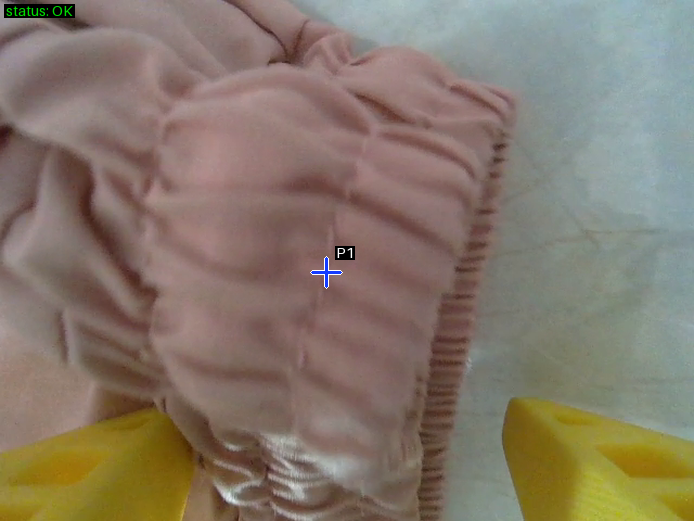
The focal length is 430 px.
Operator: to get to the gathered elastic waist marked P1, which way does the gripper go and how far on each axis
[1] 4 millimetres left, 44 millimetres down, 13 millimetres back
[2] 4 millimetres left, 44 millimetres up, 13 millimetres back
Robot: [2] 4 millimetres left, 44 millimetres up, 13 millimetres back
